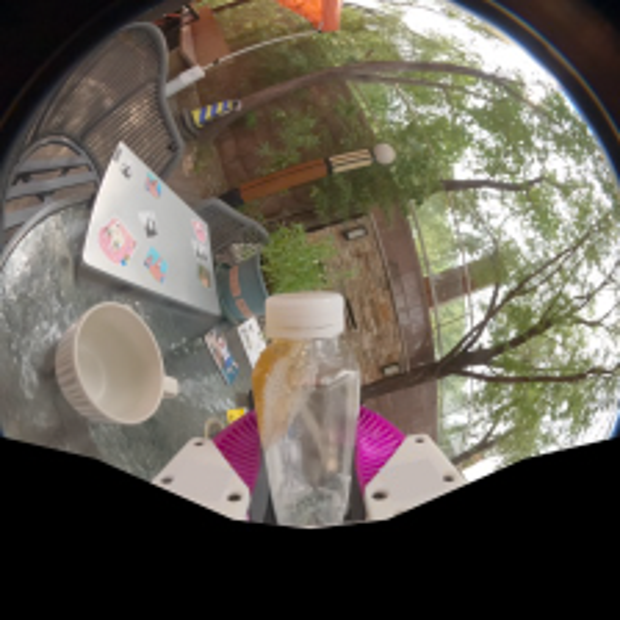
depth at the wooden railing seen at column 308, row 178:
85.9 inches
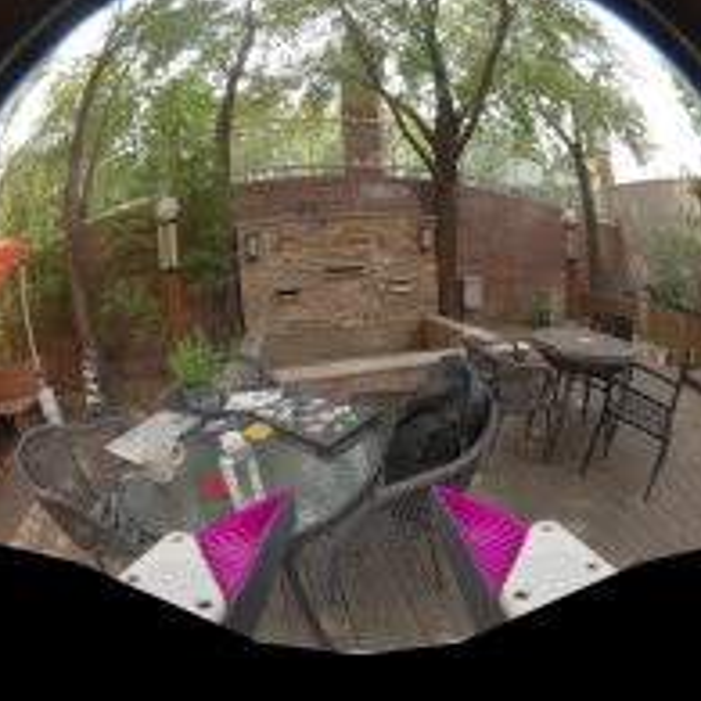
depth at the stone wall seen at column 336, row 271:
149.7 inches
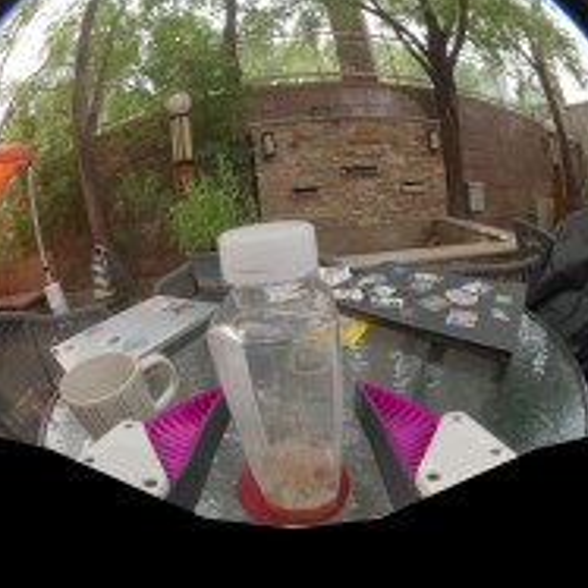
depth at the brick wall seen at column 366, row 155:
118.5 inches
